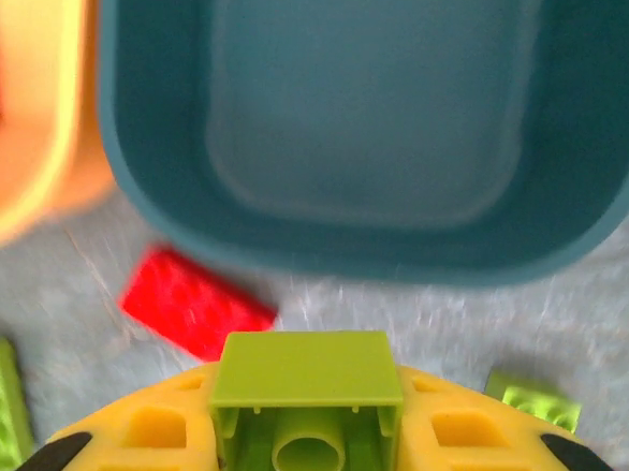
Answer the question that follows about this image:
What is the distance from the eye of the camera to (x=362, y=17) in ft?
0.586

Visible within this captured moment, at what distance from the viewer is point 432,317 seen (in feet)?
0.632

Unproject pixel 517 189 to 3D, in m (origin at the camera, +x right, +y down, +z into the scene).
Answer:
(0.087, -0.020, 0.179)

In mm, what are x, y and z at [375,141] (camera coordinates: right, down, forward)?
(27, -41, 184)

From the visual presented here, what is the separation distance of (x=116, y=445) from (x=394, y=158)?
0.503 feet

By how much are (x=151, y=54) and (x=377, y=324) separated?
0.144 m

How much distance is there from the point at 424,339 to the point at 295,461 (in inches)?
4.96

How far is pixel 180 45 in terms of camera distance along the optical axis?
0.162m

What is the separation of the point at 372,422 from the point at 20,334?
0.678 feet

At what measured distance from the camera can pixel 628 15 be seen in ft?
0.418

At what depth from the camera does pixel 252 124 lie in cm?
18.6

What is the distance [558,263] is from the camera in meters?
0.122

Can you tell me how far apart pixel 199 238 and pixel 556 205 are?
0.122 m

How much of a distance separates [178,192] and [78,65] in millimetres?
49

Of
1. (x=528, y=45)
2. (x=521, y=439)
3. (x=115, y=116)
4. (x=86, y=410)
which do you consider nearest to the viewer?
(x=521, y=439)

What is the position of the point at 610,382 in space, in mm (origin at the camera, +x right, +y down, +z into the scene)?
(134, 67, 190)

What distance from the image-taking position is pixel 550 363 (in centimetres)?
19.1

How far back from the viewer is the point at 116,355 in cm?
20.6

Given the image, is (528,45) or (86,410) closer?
(528,45)

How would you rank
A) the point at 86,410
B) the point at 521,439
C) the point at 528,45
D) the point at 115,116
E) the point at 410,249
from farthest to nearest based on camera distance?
the point at 86,410 → the point at 528,45 → the point at 410,249 → the point at 115,116 → the point at 521,439

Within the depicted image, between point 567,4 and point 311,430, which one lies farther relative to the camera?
point 567,4

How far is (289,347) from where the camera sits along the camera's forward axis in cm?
7.8

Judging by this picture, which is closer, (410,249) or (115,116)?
(115,116)
